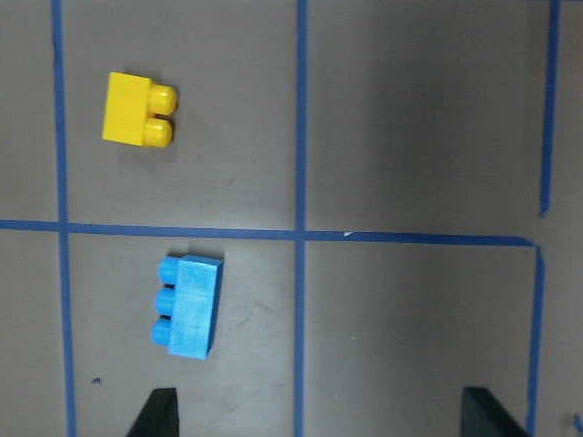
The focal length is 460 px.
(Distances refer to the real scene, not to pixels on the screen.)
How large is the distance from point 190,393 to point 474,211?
34.7 centimetres

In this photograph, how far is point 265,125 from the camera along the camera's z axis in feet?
1.511

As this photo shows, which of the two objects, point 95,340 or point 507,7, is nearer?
point 507,7

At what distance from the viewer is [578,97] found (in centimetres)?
45.5

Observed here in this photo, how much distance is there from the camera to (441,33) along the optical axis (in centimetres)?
45.2

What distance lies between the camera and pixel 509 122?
458 mm

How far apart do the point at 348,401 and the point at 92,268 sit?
29.9 cm

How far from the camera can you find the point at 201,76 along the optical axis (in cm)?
45.7

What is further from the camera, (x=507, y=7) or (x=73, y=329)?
(x=73, y=329)

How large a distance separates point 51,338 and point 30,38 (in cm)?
30.4

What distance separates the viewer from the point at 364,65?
1.493 ft

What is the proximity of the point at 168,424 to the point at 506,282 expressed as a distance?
0.422m

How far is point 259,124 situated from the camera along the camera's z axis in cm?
46.1

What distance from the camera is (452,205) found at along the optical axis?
465 millimetres

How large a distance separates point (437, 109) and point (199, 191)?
248 mm

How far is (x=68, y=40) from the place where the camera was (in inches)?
17.94

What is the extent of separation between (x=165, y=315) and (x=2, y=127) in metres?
0.250

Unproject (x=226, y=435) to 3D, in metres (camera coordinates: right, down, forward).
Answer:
(-0.069, 0.230, 0.486)

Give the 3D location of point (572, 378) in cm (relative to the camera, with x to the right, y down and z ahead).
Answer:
(29.0, 16.6, 47.7)

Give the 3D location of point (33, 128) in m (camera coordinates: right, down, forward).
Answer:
(-0.258, -0.090, 0.463)
